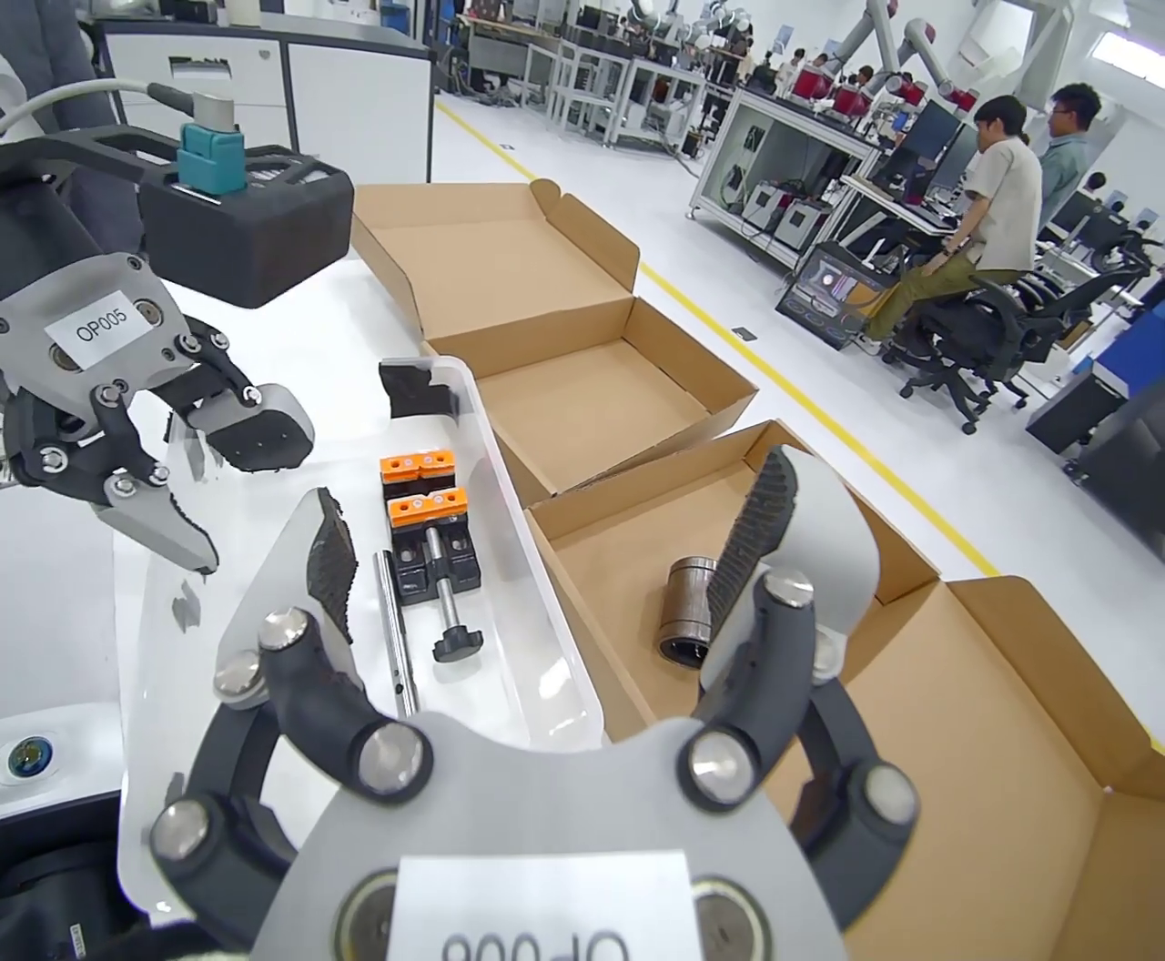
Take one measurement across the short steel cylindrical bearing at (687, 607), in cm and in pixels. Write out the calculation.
True size ≈ 8.4 cm
Opposite edges: (678, 664), (697, 556)
Size in the image = √((697 - 678)² + (664 - 556)²) = 110 px
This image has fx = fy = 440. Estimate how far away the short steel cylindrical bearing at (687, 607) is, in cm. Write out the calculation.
Depth = focal length × true size / size in the image = 440 × 8.4 / 110 = 33.6 cm
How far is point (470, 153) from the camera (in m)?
3.119
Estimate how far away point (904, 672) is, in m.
0.304
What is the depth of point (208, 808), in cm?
6.2
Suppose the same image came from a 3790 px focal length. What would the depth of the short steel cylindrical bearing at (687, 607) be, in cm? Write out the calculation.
Depth = focal length × true size / size in the image = 3790 × 8.4 / 110 = 289.4 cm
